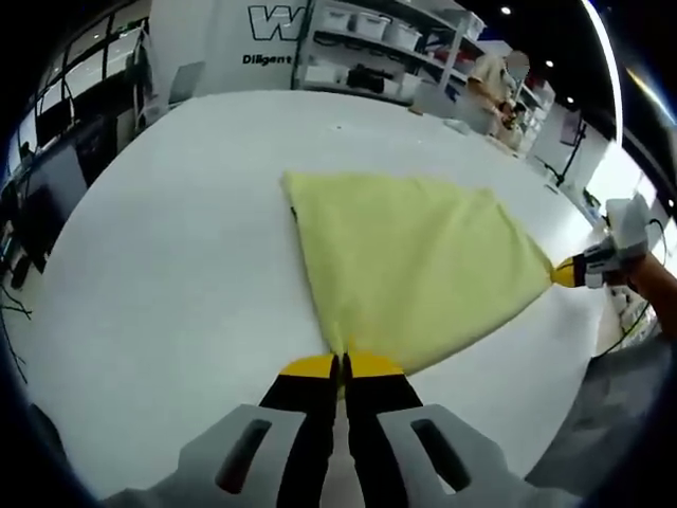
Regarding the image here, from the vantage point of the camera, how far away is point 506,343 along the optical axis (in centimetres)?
14.7

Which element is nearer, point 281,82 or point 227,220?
point 227,220

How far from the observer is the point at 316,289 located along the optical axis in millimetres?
154

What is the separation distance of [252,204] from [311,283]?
0.11m

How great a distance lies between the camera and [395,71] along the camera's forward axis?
6.853 feet

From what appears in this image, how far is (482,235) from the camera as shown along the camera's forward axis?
0.24 m

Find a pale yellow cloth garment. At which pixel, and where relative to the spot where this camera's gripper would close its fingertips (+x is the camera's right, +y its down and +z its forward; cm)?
(413, 259), offset (6.1, -4.5, 5.7)

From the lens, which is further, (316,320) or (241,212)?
(241,212)

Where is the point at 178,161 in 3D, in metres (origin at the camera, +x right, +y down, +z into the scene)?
(-0.242, -0.135, 0.243)

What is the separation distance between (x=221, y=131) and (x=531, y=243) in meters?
0.57

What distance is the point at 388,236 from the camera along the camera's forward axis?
195 mm

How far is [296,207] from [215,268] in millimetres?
93

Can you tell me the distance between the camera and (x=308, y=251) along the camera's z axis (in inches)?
6.79

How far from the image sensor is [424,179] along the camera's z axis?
306mm

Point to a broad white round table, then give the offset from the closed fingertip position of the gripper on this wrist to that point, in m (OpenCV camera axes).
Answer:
[159, 265], offset (-0.146, -0.041, 0.012)

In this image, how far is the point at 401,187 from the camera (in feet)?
0.88

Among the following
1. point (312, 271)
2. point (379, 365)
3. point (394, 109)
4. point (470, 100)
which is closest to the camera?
point (379, 365)

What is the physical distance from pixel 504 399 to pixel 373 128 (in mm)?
546

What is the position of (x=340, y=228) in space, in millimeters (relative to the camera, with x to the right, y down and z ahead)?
(-3, -22, 190)
